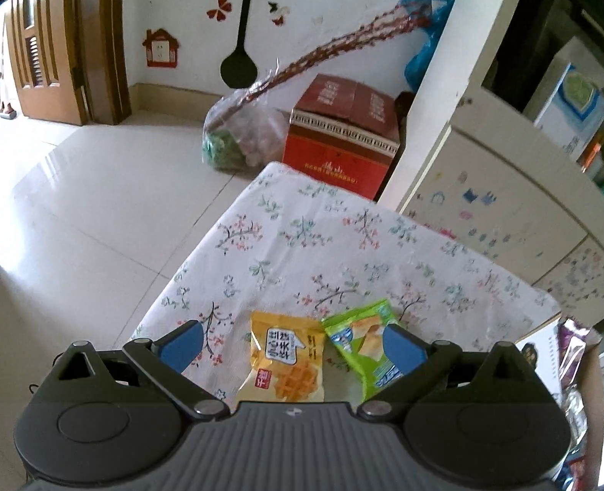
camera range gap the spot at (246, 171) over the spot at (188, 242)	16.2 cm
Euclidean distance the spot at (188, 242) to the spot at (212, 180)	21.1 cm
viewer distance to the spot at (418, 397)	6.5 cm
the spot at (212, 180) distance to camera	72.1 cm
